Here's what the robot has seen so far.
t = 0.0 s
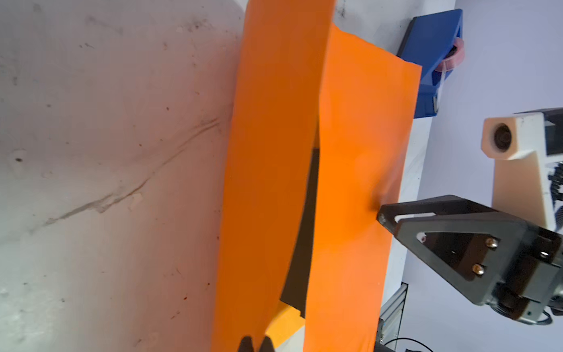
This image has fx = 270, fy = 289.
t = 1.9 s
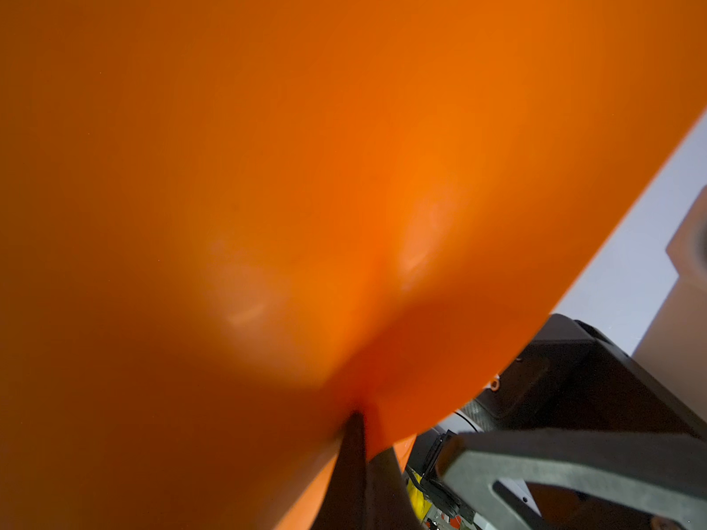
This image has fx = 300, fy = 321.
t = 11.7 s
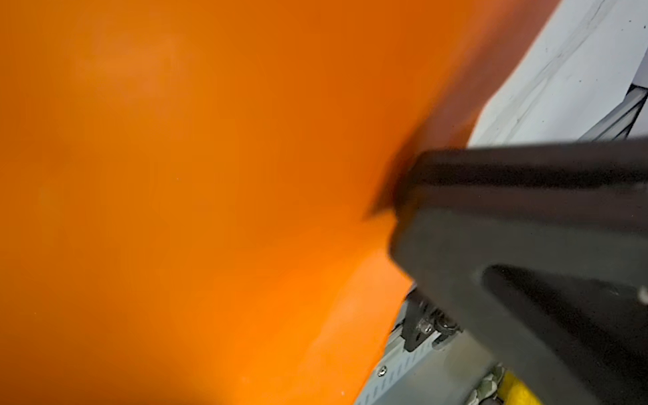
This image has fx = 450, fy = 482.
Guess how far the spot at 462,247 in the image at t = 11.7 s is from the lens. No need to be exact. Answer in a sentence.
Seen from the camera, the spot at 462,247 in the image at t = 11.7 s lies at a depth of 8 cm.
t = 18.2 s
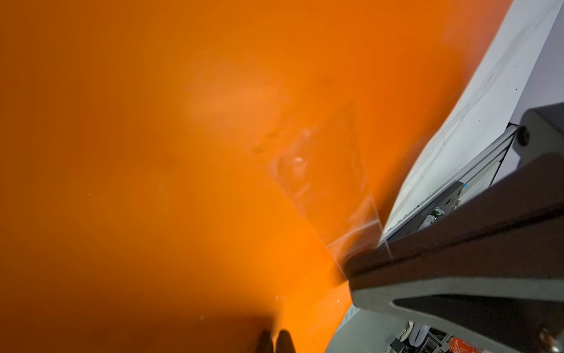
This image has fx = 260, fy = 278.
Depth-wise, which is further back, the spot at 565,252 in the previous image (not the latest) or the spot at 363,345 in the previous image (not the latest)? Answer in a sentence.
Checking the spot at 565,252 in the previous image (not the latest) against the spot at 363,345 in the previous image (not the latest), the farther from the camera turns out to be the spot at 363,345 in the previous image (not the latest).
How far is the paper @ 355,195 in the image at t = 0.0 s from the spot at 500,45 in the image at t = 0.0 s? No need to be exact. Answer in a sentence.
The real-world distance between the paper @ 355,195 in the image at t = 0.0 s and the spot at 500,45 in the image at t = 0.0 s is approximately 69 cm.
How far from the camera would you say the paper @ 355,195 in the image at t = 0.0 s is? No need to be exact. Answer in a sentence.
The paper @ 355,195 in the image at t = 0.0 s has a depth from the camera of 22 cm.
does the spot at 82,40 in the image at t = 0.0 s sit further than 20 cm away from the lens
no
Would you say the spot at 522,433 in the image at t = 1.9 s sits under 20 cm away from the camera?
yes
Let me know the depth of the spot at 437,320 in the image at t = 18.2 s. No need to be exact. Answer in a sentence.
The spot at 437,320 in the image at t = 18.2 s has a depth from the camera of 10 cm.
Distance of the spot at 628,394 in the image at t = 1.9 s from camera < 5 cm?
no
